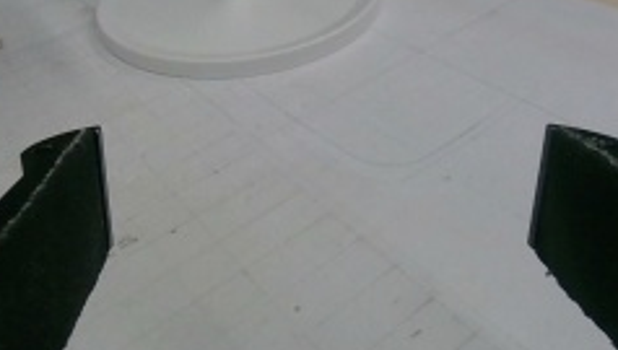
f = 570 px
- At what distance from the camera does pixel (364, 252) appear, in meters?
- 0.239m.
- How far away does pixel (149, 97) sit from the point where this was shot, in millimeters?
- 328mm.
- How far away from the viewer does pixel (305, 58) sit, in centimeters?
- 34.6cm.
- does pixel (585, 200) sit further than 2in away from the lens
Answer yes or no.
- Yes.
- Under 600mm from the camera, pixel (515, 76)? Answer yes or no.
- Yes.
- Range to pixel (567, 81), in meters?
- 0.321m.
